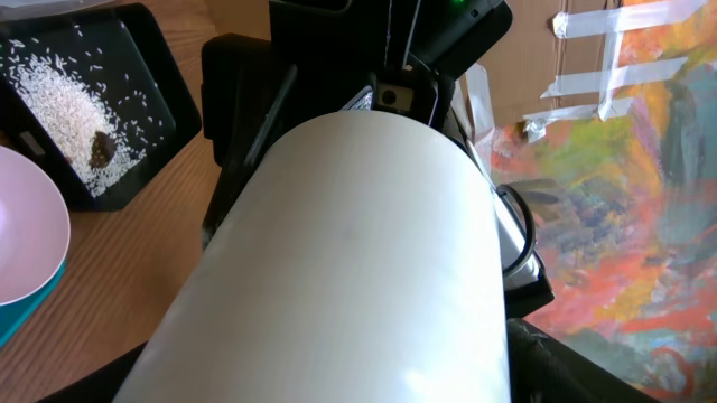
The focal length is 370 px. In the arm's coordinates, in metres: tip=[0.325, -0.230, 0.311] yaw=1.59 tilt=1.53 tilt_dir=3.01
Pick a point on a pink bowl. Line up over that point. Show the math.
Pink bowl: pixel (34, 211)
Spot straight below the gripper: left of the picture
Gap right in the picture ~ 0.030 m
Gap up in the picture ~ 0.189 m
Picture right, in the arm's axes = (cos(yaw), sin(yaw)) = (cos(1.59), sin(1.59)) = (-0.019, 1.000)
Picture up, in the arm's axes = (-sin(yaw), cos(yaw)) = (-1.000, -0.019)
Move = gap right * picture right + gap up * picture up = 0.030 * (-0.019, 1.000) + 0.189 * (-1.000, -0.019) = (-0.190, 0.026) m
Target = tip + move = (0.325, -0.230) + (-0.190, 0.026) = (0.135, -0.204) m
Distance to move = sqrt((-0.190)**2 + 0.026**2) = 0.192 m
Lined up already (within 0.02 m)? 0.192 >= 0.02, so no
